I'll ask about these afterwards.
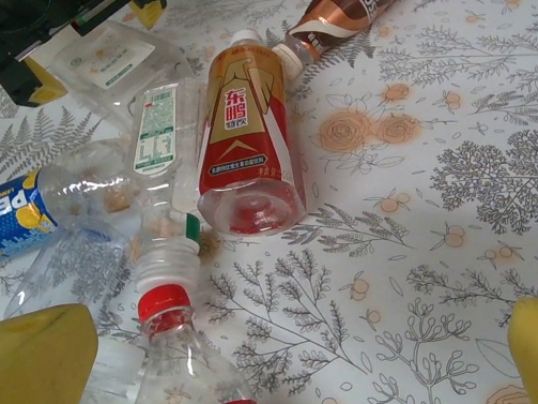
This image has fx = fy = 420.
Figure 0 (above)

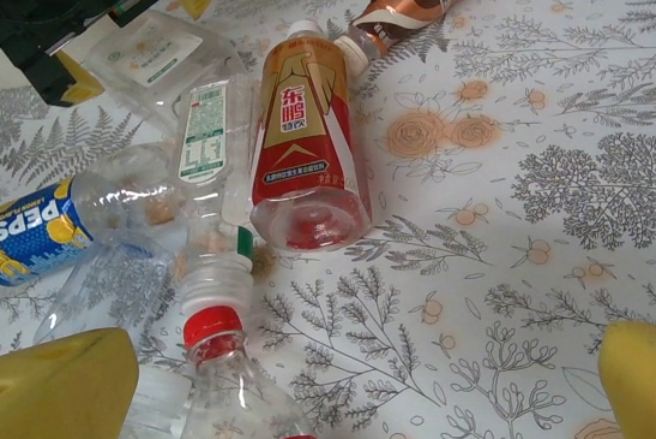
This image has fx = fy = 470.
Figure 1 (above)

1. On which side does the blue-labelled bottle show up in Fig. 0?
left
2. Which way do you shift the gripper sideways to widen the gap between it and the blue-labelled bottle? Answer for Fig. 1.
right
